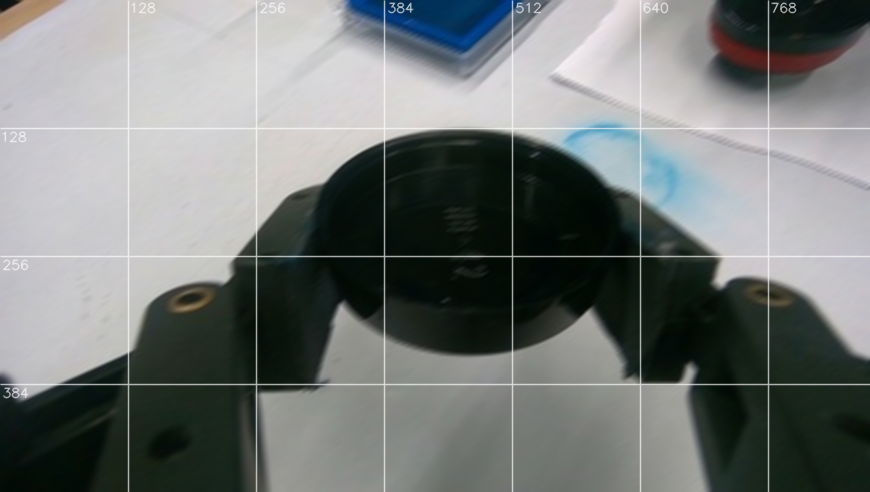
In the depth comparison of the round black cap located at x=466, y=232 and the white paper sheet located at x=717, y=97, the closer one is the round black cap.
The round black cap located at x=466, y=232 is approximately 5.9cm in width.
